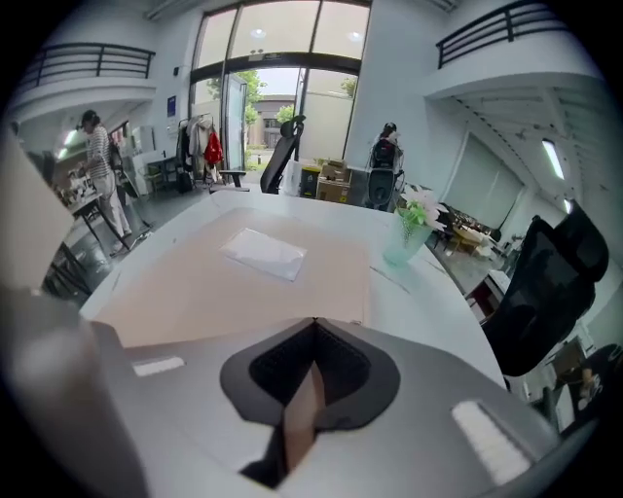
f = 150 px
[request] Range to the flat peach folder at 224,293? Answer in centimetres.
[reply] Roughly 16.3 cm.
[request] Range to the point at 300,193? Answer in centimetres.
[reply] Roughly 275.0 cm.
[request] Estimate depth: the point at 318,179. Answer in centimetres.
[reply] Roughly 209.4 cm.
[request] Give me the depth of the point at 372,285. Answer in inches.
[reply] Roughly 8.4 in.
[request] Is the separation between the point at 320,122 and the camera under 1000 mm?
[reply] No.
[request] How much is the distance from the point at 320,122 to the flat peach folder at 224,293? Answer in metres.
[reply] Roughly 3.081 m.
